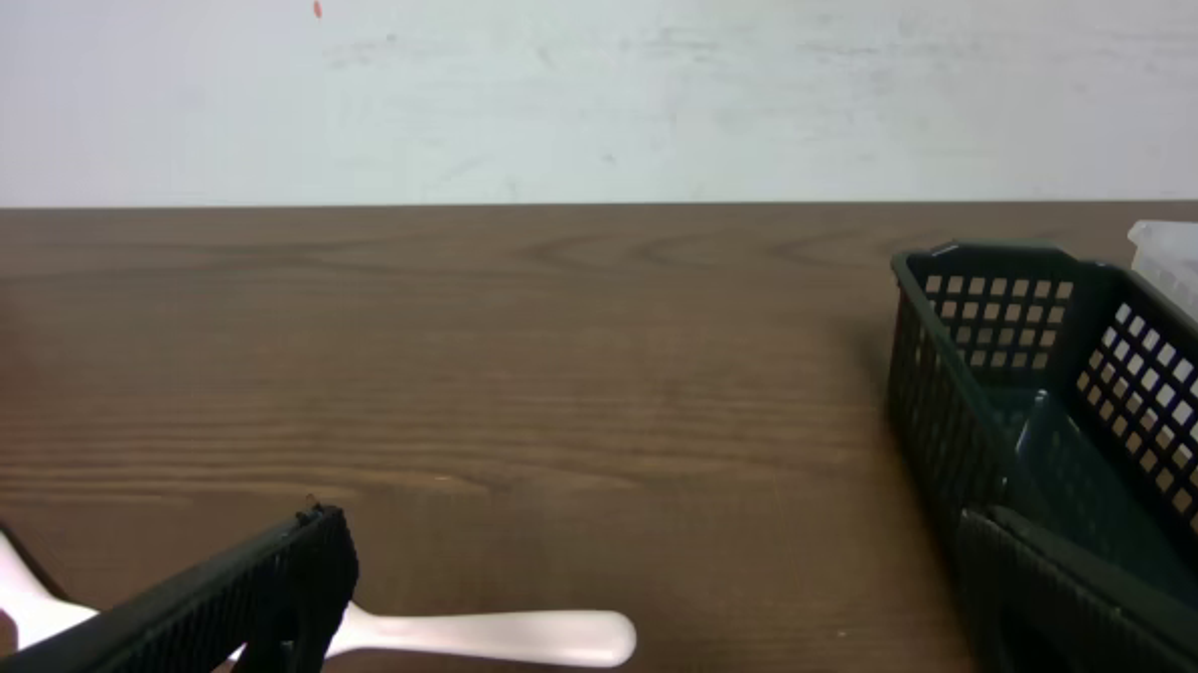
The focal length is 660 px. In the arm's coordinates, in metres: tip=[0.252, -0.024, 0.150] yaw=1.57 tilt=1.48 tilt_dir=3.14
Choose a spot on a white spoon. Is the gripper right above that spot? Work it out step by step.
White spoon: at (584, 639)
Going straight down, the gripper lands: below the picture
Offset right in the picture ≈ -0.019 m
Offset up in the picture ≈ 0.086 m
Picture right, in the arm's axes = (cos(yaw), sin(yaw)) = (cos(1.57), sin(1.57)) = (0.001, 1.000)
Picture up, in the arm's axes = (-sin(yaw), cos(yaw)) = (-1.000, 0.001)
Move = offset right · picture right + offset up · picture up = -0.019 · (0.001, 1.000) + 0.086 · (-1.000, 0.001) = (-0.086, -0.019) m
Target = tip + move = (0.252, -0.024) + (-0.086, -0.019) = (0.166, -0.043) m
Length of the move = √((-0.086)² + (-0.019)²) = 0.088 m
Lined up (within 0.02 m)? 0.088 ≥ 0.02, so no
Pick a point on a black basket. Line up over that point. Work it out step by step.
Black basket: at (1084, 418)
Going straight down, the gripper lands: below the picture
Offset right in the picture ≈ 0.242 m
Offset up in the picture ≈ 0.208 m
Picture right, in the arm's axes = (cos(yaw), sin(yaw)) = (cos(1.57), sin(1.57)) = (0.001, 1.000)
Picture up, in the arm's axes = (-sin(yaw), cos(yaw)) = (-1.000, 0.001)
Move = offset right · picture right + offset up · picture up = 0.242 · (0.001, 1.000) + 0.208 · (-1.000, 0.001) = (-0.208, 0.242) m
Target = tip + move = (0.252, -0.024) + (-0.208, 0.242) = (0.044, 0.218) m
Length of the move = √((-0.208)² + 0.242²) = 0.319 m
Lined up already (within 0.02 m)? 0.319 ≥ 0.02, so no
